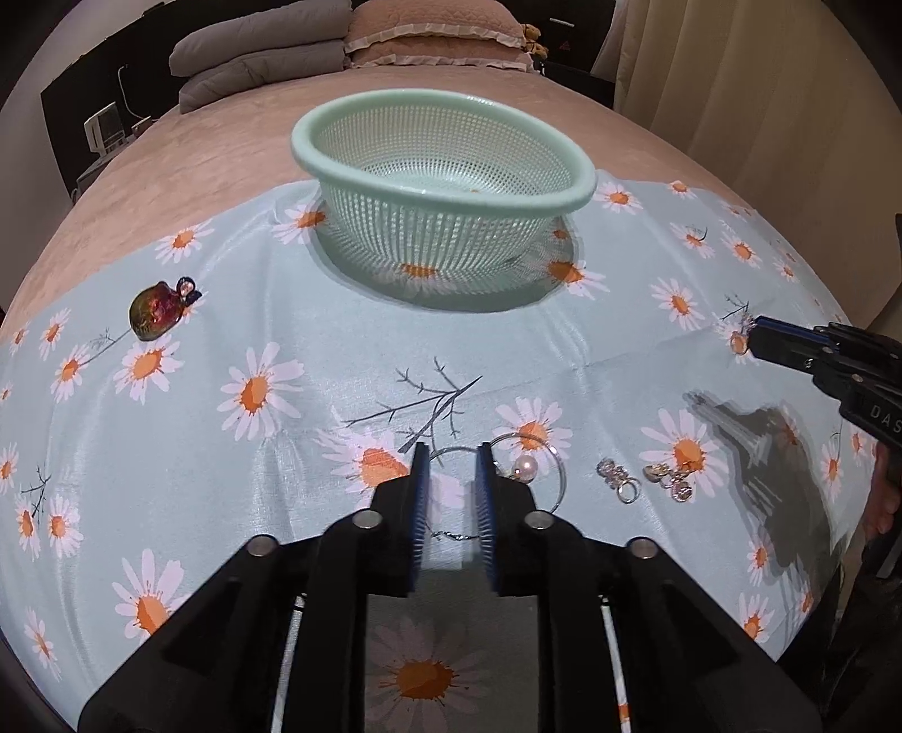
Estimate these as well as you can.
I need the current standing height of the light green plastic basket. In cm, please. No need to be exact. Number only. 8
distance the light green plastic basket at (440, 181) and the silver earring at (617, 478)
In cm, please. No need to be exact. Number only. 27
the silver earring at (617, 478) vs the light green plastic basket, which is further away light green plastic basket
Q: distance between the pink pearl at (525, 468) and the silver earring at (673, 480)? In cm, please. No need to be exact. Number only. 9
